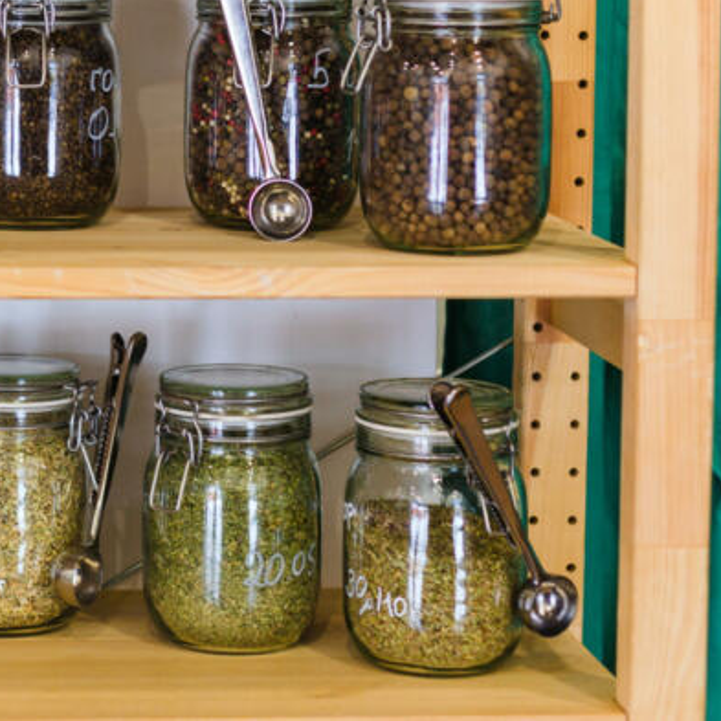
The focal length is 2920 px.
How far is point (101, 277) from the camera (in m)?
1.615
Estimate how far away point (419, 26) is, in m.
1.660
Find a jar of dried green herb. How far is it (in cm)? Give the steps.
Location: (430, 536)
Endpoints: (419, 378), (441, 674)
Span in pixels = sqrt((441 - 419)^2 + (674 - 378)^2) = 297 px
True span ≈ 17.2 cm
Depth = focal length * true span / span in pixels = 2920 * 17.2 / 297 = 169.1 cm
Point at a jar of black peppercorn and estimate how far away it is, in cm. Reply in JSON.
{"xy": [455, 103], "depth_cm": 164.4}
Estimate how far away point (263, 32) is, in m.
1.736
